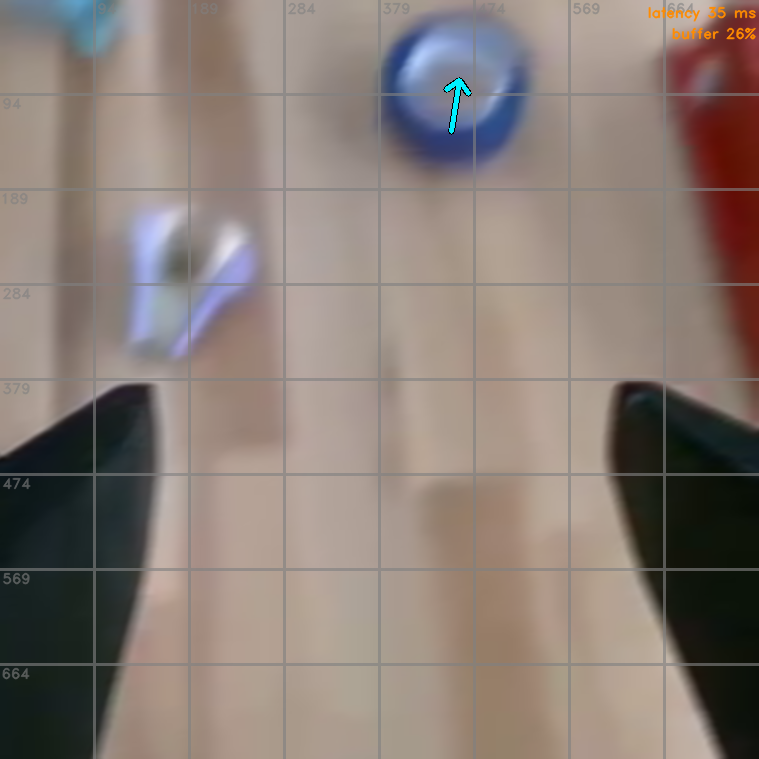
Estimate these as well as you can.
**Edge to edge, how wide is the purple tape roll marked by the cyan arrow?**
6.1 cm.

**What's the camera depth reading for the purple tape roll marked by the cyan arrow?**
40.8 cm.

